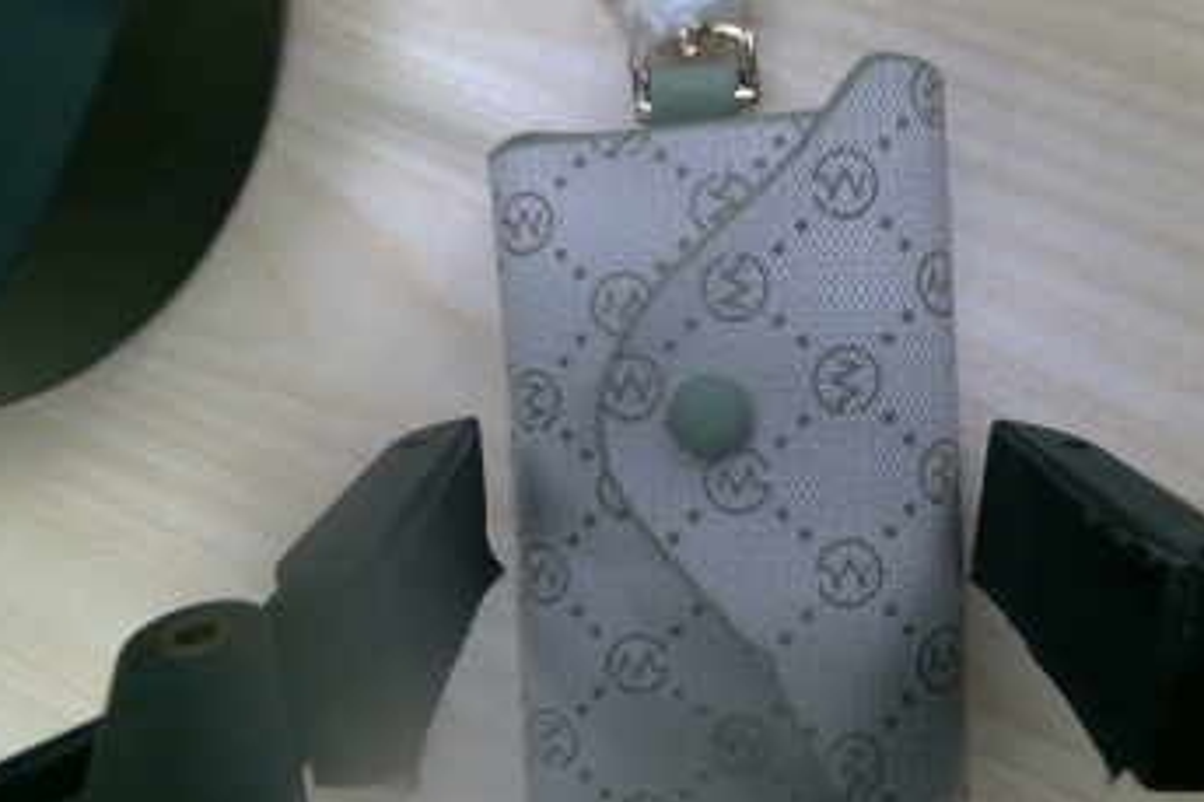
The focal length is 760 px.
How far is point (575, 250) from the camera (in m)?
0.10
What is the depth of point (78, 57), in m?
0.10
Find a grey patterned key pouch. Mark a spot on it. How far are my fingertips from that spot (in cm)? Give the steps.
Where the fingertips would meet: pixel (723, 478), depth: about 11.2 cm
Grey patterned key pouch: pixel (722, 246), depth: about 9.2 cm
Forward = object depth - fingertip depth = 9.2 - 11.2 = -2.0 cm
Right of the fingertips: about -0.2 cm
Down from the fingertips: about -2.9 cm
Distance = sqrt(forward^2 + right^2 + down^2) = sqrt((-2.0)^2 + (-0.2)^2 + (-2.9)^2) = 3.5 cm
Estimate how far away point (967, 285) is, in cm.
11.6
